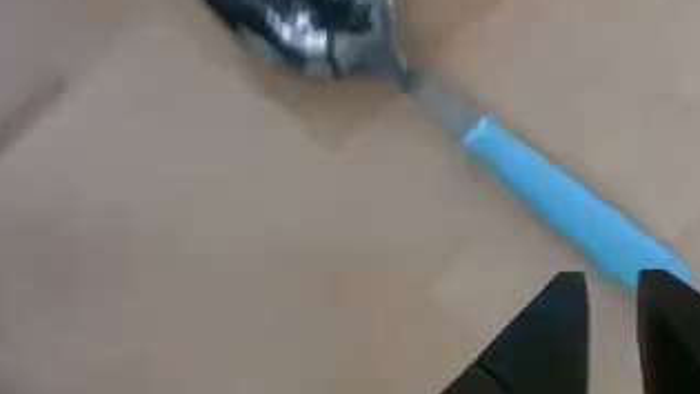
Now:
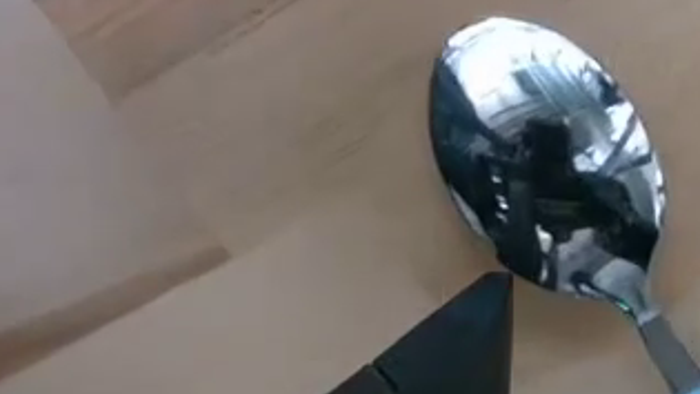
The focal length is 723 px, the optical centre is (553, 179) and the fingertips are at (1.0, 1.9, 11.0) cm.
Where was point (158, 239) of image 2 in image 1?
[3, 80]
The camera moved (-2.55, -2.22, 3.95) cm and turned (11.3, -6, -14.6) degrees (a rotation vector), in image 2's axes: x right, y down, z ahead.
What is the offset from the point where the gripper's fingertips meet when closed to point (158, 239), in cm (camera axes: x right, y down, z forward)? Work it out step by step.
Match in image 1: (3, 80)
Lens distortion: small
Without the rotation = (3, 80) rotated by (-11.3, 6, 14.6) degrees = (145, 109)
Parallax in y = 109 - 239 = -130 px
Pixels from centre = 109 - 179 = -70 px
Depth = (focal length · move down - pixels from centre · move ahead) / parallax = (723 · (-2.22) - (-70) · 3.95) / (-130) = (-1605.06 - (-276.5)) / (-130) = -1328.56 / (-130) = 10.2 cm
Right of the camera = (x - centre x) · depth / focal length = (158 - 553) · 10.2 / 723 = -5.6 cm
Down from the camera = (y - centre y) · depth / focal length = (239 - 179) · 10.2 / 723 = 0.8 cm
Offset = (right, down, depth) - fingertips = (-5.6, 0.8, 10.2) - (1.0, 1.9, 11.0) = (-6.6, -1.1, -0.8) cm
Would closing now pinch that exact spot? no
